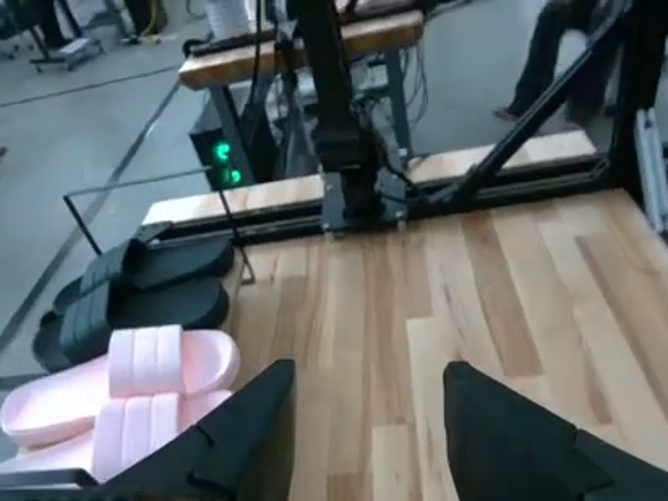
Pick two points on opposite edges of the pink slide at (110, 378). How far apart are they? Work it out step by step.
Actual size: about 24.9 cm
Edges: (1, 413), (232, 340)
Size in pixels = sqrt((232 - 1)^2 + (413 - 340)^2) = 242 px
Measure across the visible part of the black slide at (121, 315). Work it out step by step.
Actual size: about 23.9 cm
Edges: (34, 339), (222, 288)
Size in pixels = sqrt((222 - 34)^2 + (339 - 288)^2) = 195 px
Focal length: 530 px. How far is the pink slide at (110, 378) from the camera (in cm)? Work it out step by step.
Distance from the camera = focal length * actual size / size in pixels = 530 * 24.9 / 242 = 54.5 cm
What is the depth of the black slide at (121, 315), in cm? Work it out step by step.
Distance from the camera = focal length * actual size / size in pixels = 530 * 23.9 / 195 = 65.0 cm
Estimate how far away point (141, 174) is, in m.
3.299
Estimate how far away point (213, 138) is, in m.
2.273
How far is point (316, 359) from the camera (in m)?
0.621
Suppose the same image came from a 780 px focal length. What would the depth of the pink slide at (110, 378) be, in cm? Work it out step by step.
Distance from the camera = focal length * actual size / size in pixels = 780 * 24.9 / 242 = 80.3 cm
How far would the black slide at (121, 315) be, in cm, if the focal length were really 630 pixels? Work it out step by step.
Distance from the camera = focal length * actual size / size in pixels = 630 * 23.9 / 195 = 77.2 cm
